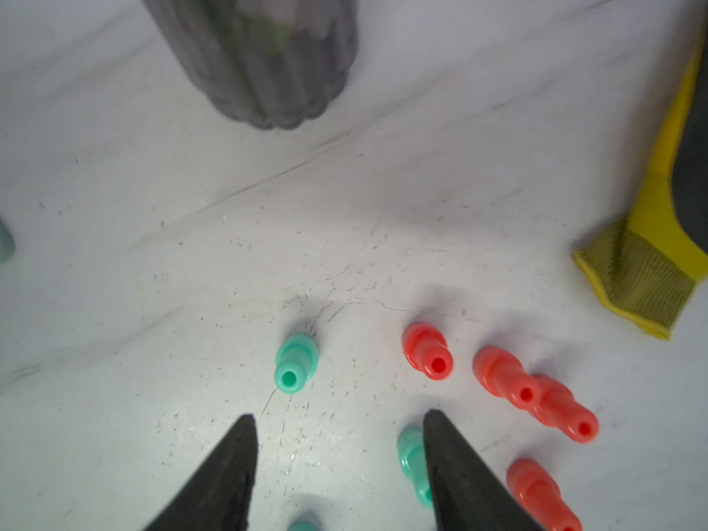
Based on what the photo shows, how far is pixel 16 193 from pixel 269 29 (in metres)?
0.212

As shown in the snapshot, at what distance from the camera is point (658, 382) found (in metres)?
0.210

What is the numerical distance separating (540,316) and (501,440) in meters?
0.082

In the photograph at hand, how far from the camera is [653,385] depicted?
0.210m

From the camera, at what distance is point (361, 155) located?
0.196 meters

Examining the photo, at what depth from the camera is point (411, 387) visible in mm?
204

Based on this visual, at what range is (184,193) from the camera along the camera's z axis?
0.192 metres

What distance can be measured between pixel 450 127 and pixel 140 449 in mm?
290

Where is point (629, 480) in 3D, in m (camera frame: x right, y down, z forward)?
(0.184, 0.134, 0.212)

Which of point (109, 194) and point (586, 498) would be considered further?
point (586, 498)

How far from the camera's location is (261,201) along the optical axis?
0.195m

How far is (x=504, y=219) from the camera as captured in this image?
202 mm

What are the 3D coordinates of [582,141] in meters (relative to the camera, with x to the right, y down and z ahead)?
(0.149, -0.076, 0.202)

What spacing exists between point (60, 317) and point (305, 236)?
0.175m

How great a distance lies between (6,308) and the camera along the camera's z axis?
0.190 metres

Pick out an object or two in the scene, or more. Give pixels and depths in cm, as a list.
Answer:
- red stamps (507, 377): 17.3 cm
